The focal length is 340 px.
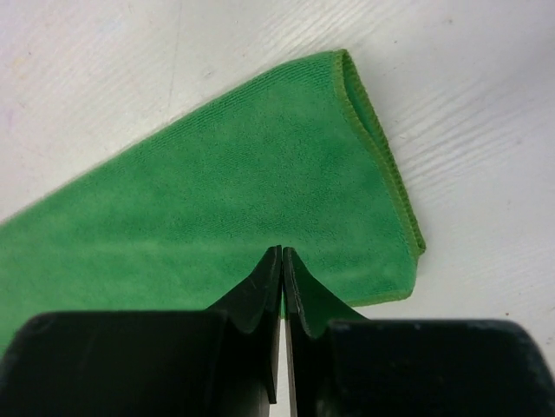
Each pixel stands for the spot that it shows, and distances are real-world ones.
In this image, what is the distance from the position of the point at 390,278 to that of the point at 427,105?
0.101 meters

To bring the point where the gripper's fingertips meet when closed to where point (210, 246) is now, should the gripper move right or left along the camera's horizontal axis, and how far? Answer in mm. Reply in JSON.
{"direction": "left", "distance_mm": 49}

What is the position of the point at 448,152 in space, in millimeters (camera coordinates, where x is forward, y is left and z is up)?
(181, -88, 33)

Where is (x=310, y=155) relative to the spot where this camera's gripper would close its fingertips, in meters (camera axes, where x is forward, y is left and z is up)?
(0.043, -0.016, 0.051)

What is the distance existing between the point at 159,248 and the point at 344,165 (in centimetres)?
14.1

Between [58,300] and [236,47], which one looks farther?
[58,300]

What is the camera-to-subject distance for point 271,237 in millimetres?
218

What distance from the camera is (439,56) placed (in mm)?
165

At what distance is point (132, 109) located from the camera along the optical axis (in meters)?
0.205

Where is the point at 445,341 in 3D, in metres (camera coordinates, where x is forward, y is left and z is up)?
(0.032, -0.015, -0.012)

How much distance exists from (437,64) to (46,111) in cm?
23.3

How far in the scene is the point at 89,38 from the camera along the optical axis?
7.57 inches

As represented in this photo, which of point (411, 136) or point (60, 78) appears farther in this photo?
point (60, 78)

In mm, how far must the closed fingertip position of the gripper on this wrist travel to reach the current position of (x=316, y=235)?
66

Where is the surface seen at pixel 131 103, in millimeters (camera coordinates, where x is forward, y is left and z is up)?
(203, 92, 66)

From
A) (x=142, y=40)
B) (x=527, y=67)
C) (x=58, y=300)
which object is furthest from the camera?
(x=58, y=300)

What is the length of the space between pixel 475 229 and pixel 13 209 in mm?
320

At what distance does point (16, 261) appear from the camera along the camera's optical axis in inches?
10.84

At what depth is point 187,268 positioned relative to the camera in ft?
0.801

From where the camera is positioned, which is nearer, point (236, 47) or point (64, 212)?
point (236, 47)

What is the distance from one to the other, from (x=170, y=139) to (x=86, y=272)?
0.139 m

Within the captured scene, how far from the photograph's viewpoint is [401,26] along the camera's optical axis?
16.3cm

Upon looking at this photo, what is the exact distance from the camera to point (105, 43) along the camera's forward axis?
192 mm

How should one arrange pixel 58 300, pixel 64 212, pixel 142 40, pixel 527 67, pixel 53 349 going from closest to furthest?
pixel 53 349 → pixel 527 67 → pixel 142 40 → pixel 64 212 → pixel 58 300

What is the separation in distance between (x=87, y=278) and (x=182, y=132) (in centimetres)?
15.3

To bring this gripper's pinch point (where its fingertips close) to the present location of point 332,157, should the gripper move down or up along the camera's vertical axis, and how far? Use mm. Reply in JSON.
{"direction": "up", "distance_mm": 49}

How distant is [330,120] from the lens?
17.8 centimetres
